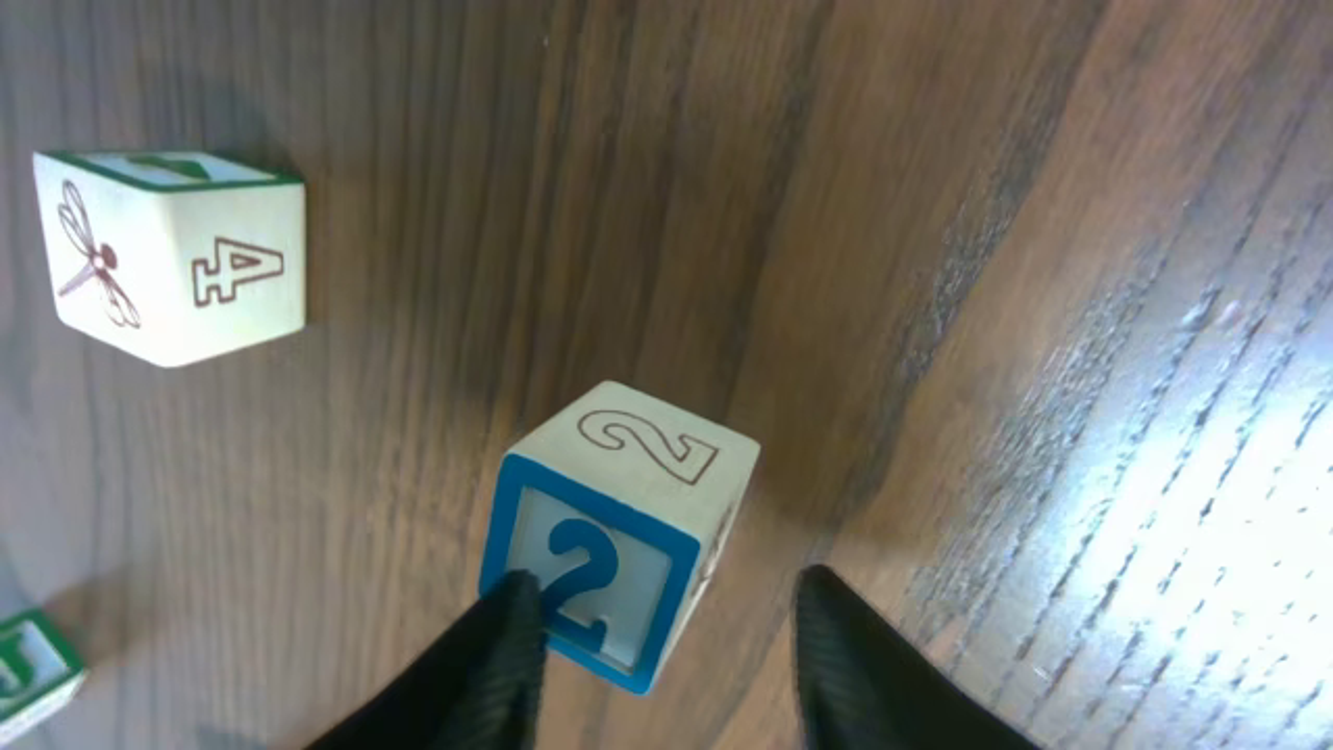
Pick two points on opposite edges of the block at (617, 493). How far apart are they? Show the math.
Actual size: about 4.0 cm
Opposite edges: (551, 644), (659, 400)
Size in the image = sqrt((659 - 551)^2 + (644 - 400)^2) = 267 px
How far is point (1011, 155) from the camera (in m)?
0.084
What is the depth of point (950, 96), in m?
0.084
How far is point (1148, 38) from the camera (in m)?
0.075
